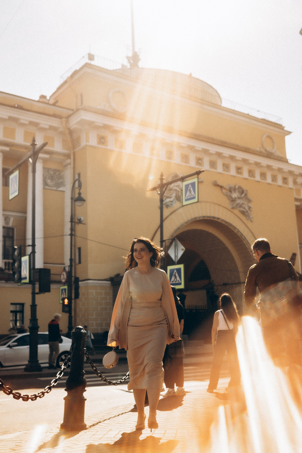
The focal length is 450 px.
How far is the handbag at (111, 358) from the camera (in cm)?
410.0
